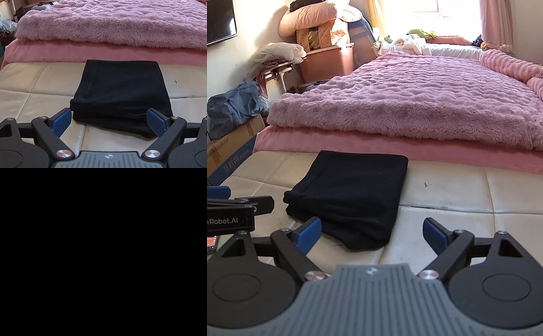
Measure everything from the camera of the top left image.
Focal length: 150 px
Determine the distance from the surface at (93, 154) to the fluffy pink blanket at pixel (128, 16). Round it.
roughly 59 centimetres
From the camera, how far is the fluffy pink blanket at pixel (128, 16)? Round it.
roughly 56 centimetres
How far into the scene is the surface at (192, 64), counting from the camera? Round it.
roughly 50 centimetres
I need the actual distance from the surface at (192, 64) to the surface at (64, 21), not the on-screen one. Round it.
roughly 53 centimetres
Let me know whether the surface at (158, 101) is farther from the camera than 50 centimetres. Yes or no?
no
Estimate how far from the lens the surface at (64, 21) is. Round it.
roughly 55 centimetres
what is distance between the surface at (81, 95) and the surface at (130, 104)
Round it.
roughly 13 centimetres
